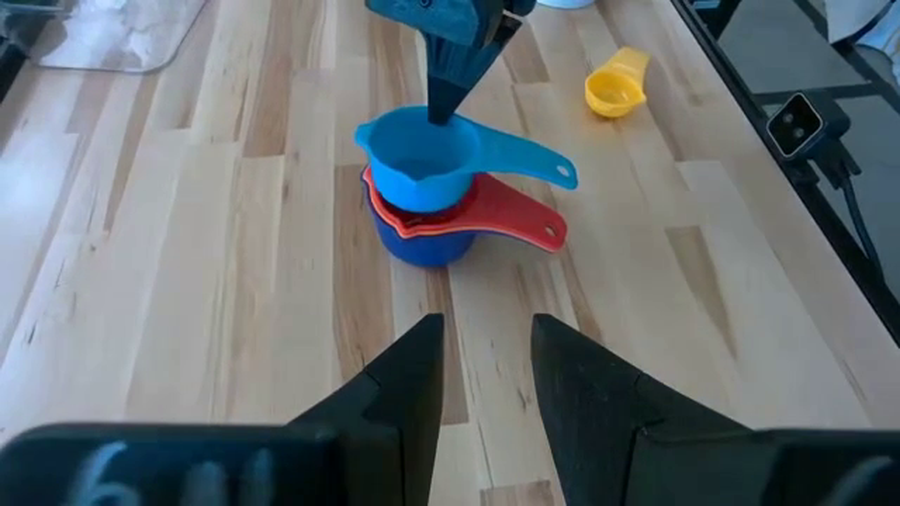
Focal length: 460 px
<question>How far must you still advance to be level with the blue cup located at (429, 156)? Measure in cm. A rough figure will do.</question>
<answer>22</answer>
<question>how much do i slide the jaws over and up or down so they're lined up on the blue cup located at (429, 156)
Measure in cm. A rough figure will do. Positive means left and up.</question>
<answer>(3, 1)</answer>
